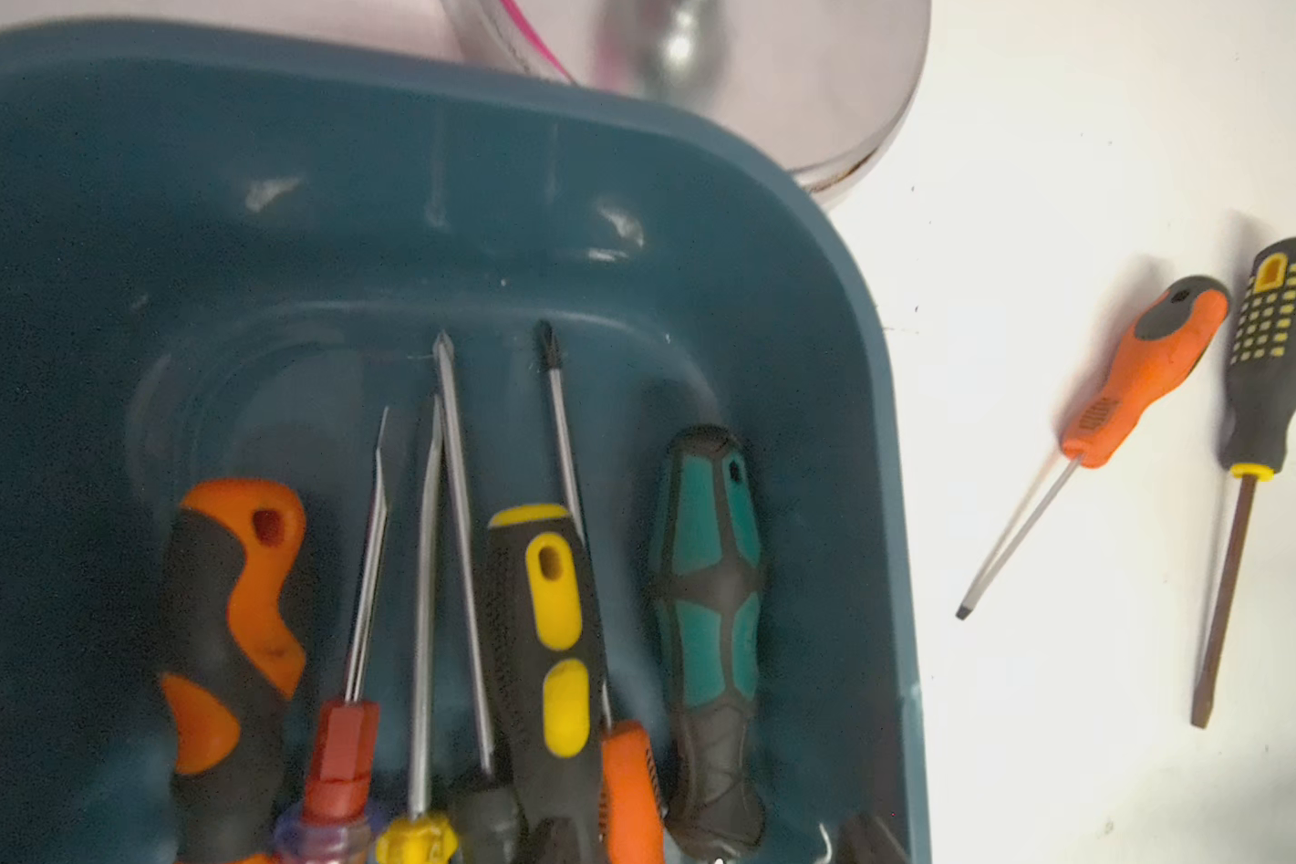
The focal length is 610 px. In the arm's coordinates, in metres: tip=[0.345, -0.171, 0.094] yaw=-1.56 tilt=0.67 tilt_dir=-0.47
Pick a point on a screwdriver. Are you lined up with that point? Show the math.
Screwdriver: at (1292, 283)
Where the gripper would land if it went straight down: (605, 743)
Error right in the image ≈ 0.290 m
Error up in the image ≈ 0.144 m
Image right, in the arm's axes = (cos(yaw), sin(yaw)) = (cos(-1.56), sin(-1.56)) = (0.011, -1.000)
Image up, in the arm's axes = (-sin(yaw), cos(yaw)) = (1.000, 0.011)
Move = error right * image right + error up * image up = 0.290 * (0.011, -1.000) + 0.144 * (1.000, 0.011) = (0.147, -0.288) m
Target = tip + move = (0.345, -0.171) + (0.147, -0.288) = (0.492, -0.459) m
Length of the move = sqrt(0.147^2 + (-0.288)^2) = 0.323 m
Lined up (within 0.02 m)? 0.323 >= 0.02, so no
